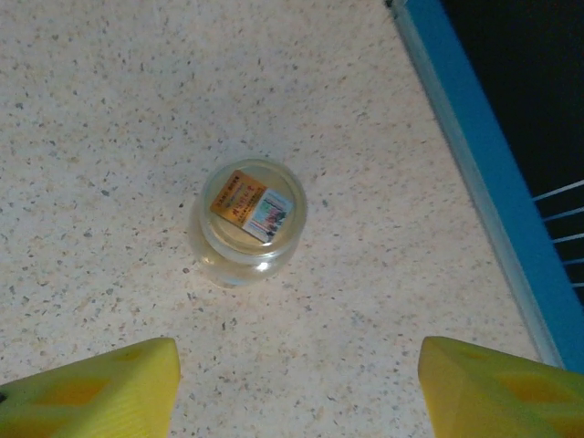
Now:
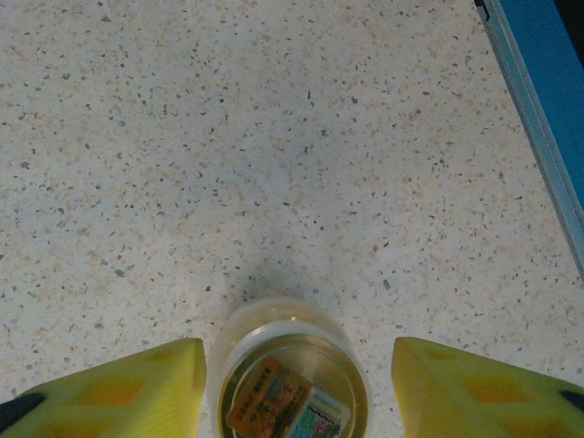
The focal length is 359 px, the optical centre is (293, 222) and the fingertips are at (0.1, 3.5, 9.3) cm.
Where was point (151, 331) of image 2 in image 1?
[134, 239]
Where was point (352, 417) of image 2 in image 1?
[293, 208]
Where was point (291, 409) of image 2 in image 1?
[253, 200]
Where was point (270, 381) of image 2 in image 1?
[239, 184]
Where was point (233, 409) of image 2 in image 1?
[214, 200]
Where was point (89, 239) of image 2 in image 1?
[78, 166]
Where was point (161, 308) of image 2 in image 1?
[142, 221]
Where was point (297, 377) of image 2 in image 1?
[256, 182]
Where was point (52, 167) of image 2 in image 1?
[43, 108]
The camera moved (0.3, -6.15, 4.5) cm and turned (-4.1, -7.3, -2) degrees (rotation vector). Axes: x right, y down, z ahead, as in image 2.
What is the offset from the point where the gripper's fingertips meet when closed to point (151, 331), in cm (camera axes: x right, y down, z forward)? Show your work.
Match in image 1: (134, 239)
Lens distortion: small
Corrected for the turn = (134, 239) rotated by (4.1, 7.3, 2) degrees = (186, 209)
Shift in y = 209 - 331 = -122 px
Pixels from centre = 209 - 222 = -13 px
Depth = (focal length × move down - pixels from centre × move ahead) / shift = (359 × (-6.15) - (-13) × 4.5) / (-122) = (-2207.85 - (-58.5)) / (-122) = -2149.35 / (-122) = 17.6 cm
Right of the camera = (x - centre x) × depth / focal length = (151 - 293) × 17.6 / 359 = -7.0 cm
Down from the camera = (y - centre y) × depth / focal length = (331 - 222) × 17.6 / 359 = 5.3 cm
From the fingertips = (right, down, depth) - fingertips = (-7.0, 5.3, 17.6) - (0.1, 3.5, 9.3) = (-7.1, 1.8, 8.3) cm
Between the fingers? no
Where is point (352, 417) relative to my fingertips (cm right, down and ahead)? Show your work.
Match in image 1: (293, 208)
Lens distortion: small
Corrected for the turn = (293, 208) rotated by (4.1, 7.3, 2) degrees = (340, 183)
Shift in y = 183 - 417 = -234 px
Pixels from centre = 183 - 222 = -39 px
Depth = (focal length × move down - pixels from centre × move ahead) / shift = (359 × (-6.15) - (-39) × 4.5) / (-234) = (-2207.85 - (-175.5)) / (-234) = -2032.35 / (-234) = 8.7 cm
Right of the camera = (x - centre x) × depth / focal length = (352 - 293) × 8.7 / 359 = 1.4 cm
Down from the camera = (y - centre y) × depth / focal length = (417 - 222) × 8.7 / 359 = 4.7 cm
From the fingertips = (right, down, depth) - fingertips = (1.4, 4.7, 8.7) - (0.1, 3.5, 9.3) = (1.3, 1.2, -0.6) cm
Between the fingers? yes
